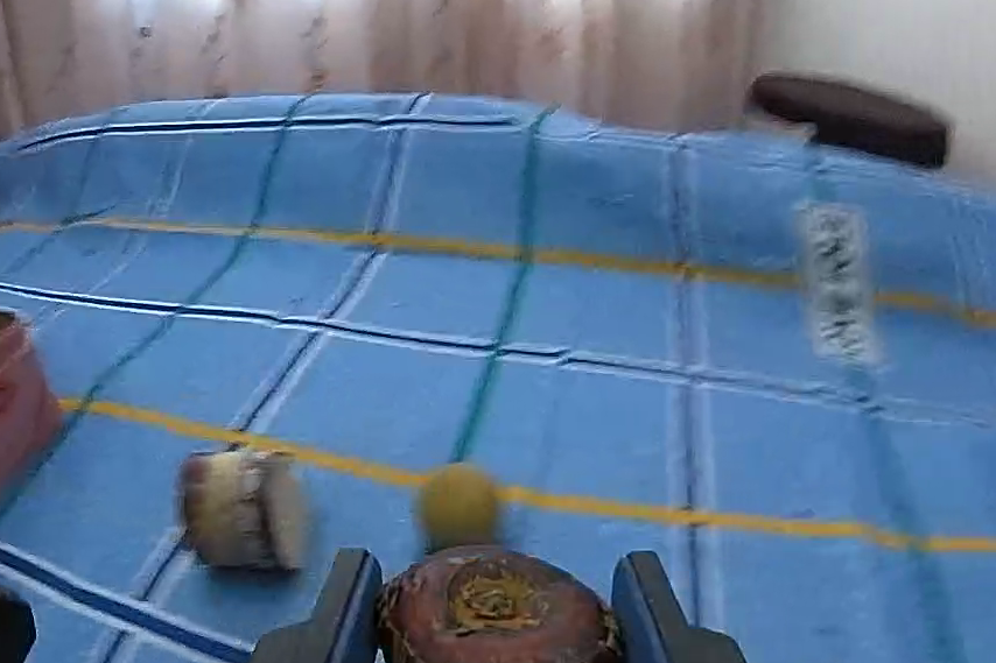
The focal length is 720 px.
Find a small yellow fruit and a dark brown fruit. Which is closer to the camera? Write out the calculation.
Small yellow fruit: pixel (461, 500), depth ≈ 19.6 cm
Dark brown fruit: pixel (499, 648), depth ≈ 10.2 cm
Compare the depths: 10.2 < 19.6
Closer to the camera: dark brown fruit
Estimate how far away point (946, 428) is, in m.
0.25
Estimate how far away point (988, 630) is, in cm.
16.5
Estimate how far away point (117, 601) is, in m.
0.18
